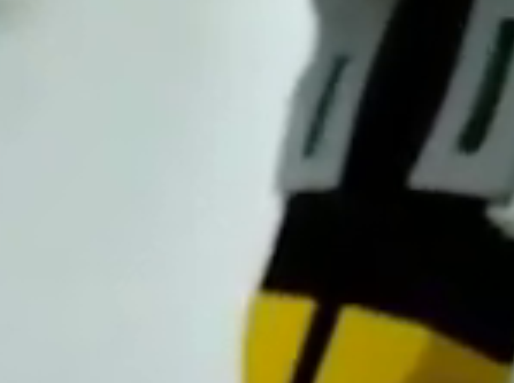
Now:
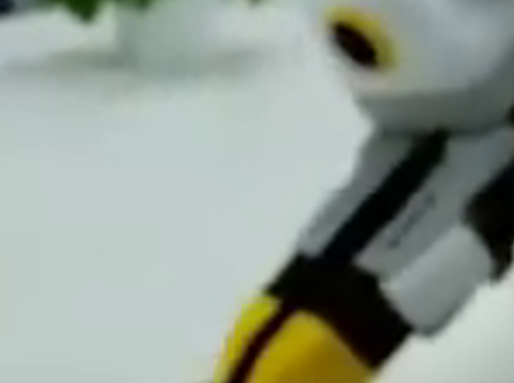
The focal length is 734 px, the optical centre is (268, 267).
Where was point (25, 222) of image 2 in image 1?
out of view
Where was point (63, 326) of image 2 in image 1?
out of view
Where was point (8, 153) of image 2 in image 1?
out of view
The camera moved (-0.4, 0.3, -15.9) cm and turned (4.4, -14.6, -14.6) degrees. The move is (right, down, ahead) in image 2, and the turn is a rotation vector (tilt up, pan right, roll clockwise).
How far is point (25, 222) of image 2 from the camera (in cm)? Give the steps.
Match in image 1: out of view, so can't triangulate
Depth ~ 49.7 cm
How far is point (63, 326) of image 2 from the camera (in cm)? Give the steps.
Match in image 1: out of view, so can't triangulate
Depth ~ 38.4 cm
